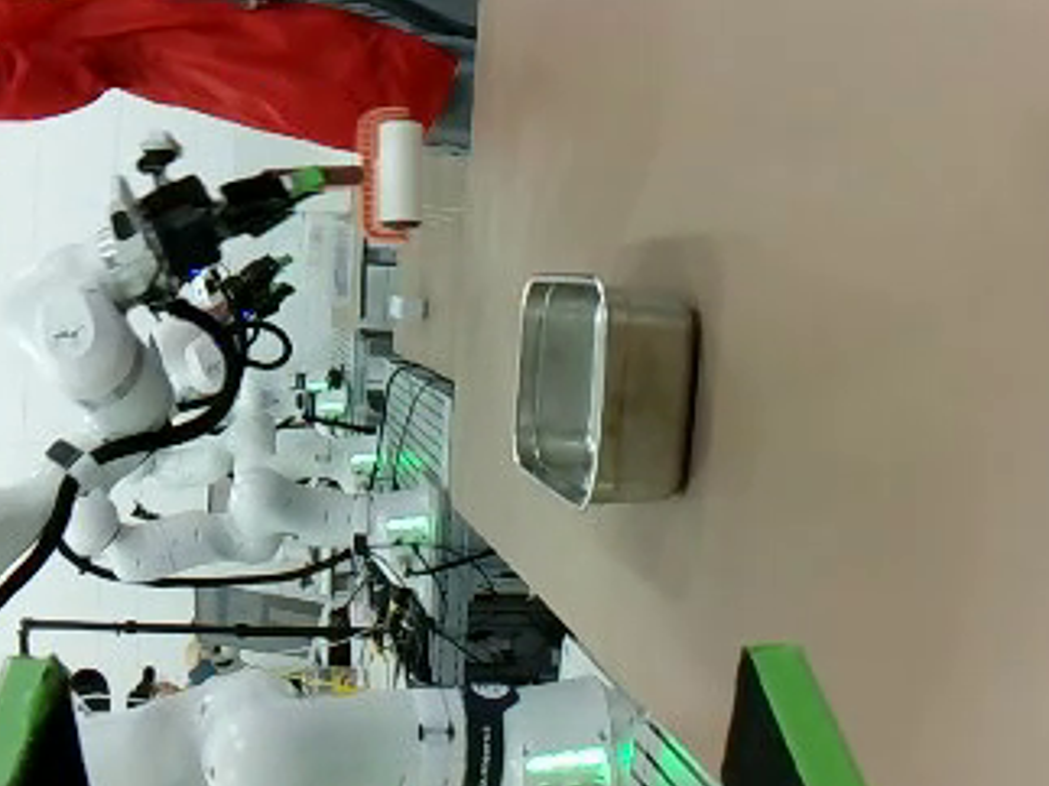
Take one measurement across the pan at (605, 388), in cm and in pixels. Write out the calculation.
Real size ≈ 11.6 cm
Opposite edges: (598, 506), (612, 285)
Apparent size = √((612 − 598)² + (506 − 285)²) = 221 px
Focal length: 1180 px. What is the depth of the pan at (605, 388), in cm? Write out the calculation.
Distance = focal length × real size ÷ apparent size = 1180 × 11.6 ÷ 221 = 61.9 cm
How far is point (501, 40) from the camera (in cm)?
113.2
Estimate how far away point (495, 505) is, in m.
1.06
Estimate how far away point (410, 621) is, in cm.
233.7
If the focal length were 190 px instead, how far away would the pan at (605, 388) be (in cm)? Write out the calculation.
Distance = focal length × real size ÷ apparent size = 190 × 11.6 ÷ 221 = 10.0 cm
